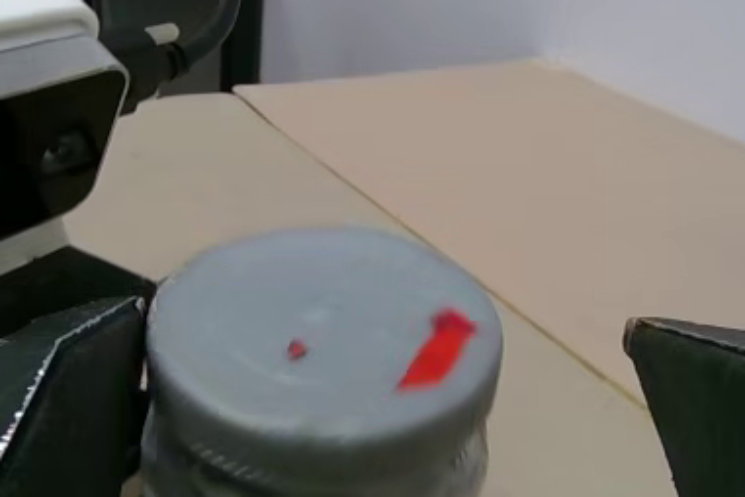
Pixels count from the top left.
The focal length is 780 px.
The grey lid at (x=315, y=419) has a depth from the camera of 9 cm.
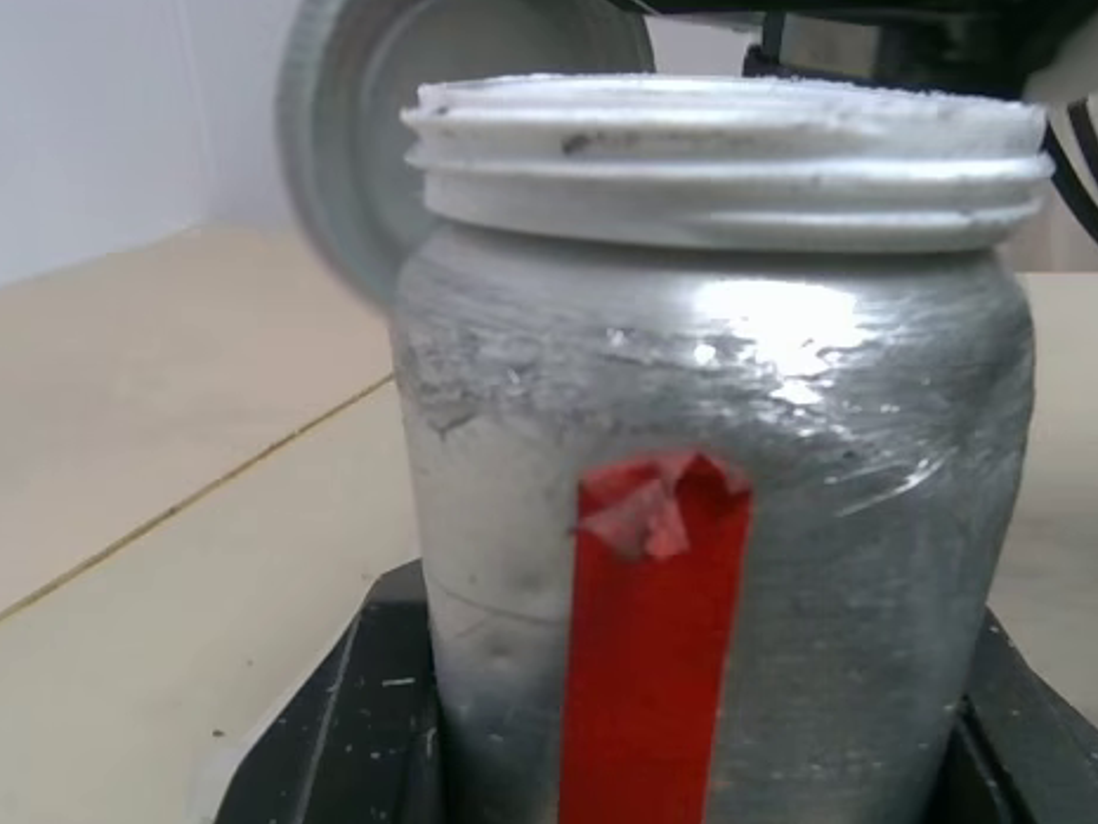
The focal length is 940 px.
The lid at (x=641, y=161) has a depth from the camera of 5 cm.
